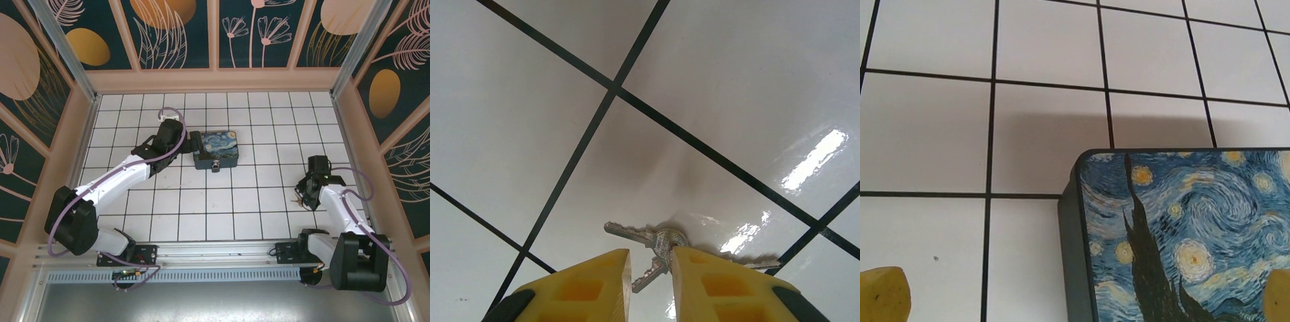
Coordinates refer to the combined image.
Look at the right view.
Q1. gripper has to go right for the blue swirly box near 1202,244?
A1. Yes.

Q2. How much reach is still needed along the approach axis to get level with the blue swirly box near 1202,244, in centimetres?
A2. It's 9.1 cm.

